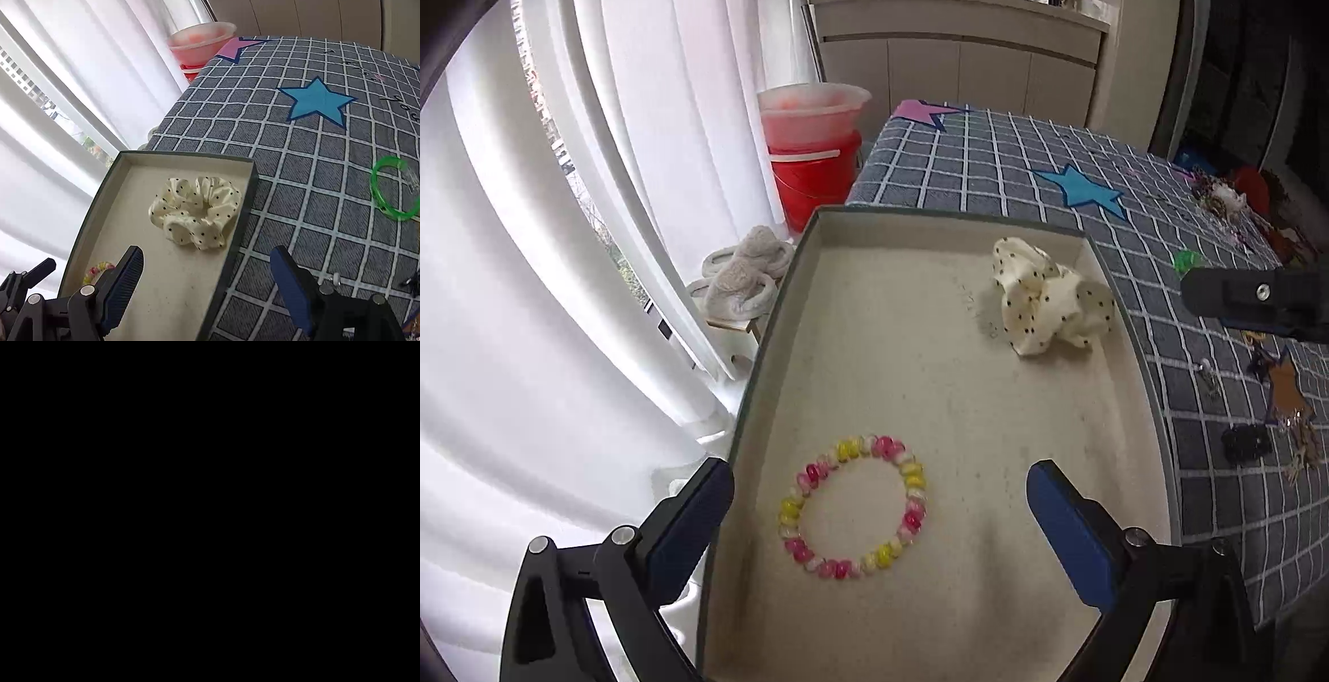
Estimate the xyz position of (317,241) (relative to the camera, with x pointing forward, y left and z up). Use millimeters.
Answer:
(167, -104, -65)

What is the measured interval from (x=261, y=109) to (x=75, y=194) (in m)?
0.570

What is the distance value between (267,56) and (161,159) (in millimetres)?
327

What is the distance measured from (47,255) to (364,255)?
28.86 inches

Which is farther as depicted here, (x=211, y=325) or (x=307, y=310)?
(x=211, y=325)

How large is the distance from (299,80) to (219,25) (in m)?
0.960

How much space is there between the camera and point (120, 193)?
289 millimetres

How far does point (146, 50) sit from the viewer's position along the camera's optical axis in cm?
73.0

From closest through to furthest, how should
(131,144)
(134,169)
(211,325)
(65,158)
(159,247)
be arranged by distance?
(211,325) < (159,247) < (134,169) < (65,158) < (131,144)

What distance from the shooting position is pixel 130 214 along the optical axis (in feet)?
0.851

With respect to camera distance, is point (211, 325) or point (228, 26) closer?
point (211, 325)

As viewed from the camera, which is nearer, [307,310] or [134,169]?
[307,310]

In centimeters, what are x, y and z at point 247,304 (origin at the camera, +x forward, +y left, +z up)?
(15.7, -3.6, -12.3)

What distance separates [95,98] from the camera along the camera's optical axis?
0.620 m

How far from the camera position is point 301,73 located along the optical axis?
0.318 m

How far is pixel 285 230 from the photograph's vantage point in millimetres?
185

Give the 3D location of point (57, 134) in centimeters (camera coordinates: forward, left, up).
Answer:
(46.5, 43.9, 12.0)

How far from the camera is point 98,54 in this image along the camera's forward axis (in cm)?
57.4

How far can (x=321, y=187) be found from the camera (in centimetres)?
19.7

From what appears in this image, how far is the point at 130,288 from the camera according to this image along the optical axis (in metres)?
0.083

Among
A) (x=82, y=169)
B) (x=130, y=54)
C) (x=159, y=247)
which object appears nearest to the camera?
(x=159, y=247)

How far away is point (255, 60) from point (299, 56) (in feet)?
0.318

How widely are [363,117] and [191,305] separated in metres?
0.326
